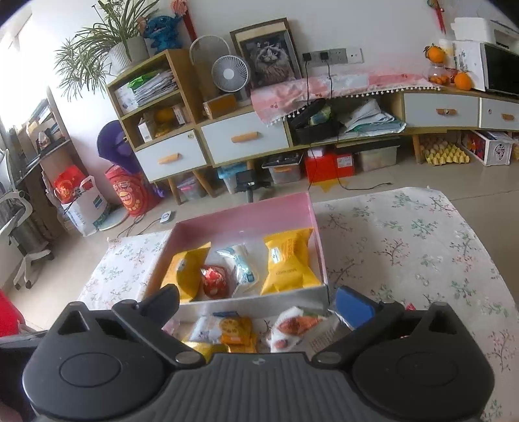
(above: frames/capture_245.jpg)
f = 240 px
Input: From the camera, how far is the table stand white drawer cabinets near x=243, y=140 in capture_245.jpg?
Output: 101.8 cm.
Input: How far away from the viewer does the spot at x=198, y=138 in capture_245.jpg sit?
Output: 103.8 cm.
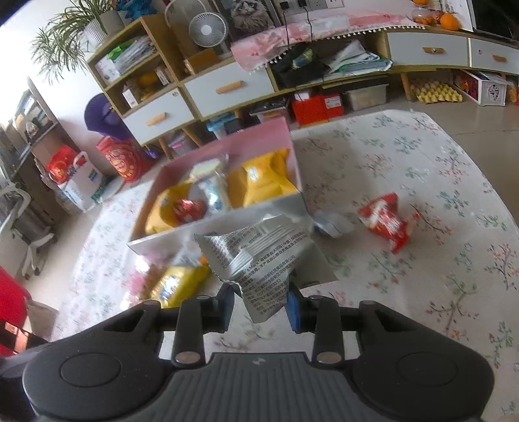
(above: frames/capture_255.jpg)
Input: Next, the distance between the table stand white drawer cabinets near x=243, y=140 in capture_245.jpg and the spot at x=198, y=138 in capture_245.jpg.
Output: 21.6 cm.
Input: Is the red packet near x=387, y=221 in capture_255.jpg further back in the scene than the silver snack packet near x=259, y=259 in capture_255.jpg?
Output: Yes.
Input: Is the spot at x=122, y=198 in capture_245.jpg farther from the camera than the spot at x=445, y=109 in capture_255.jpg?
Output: Yes.
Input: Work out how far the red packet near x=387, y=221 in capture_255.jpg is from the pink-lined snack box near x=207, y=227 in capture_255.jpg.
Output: 19.7 cm.
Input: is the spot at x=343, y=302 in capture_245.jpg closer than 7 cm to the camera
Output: No.
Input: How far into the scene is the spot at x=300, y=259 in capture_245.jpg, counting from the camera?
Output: 28.5 cm.
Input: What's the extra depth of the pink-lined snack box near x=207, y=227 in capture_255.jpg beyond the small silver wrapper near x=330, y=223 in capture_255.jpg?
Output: 4.5 cm.
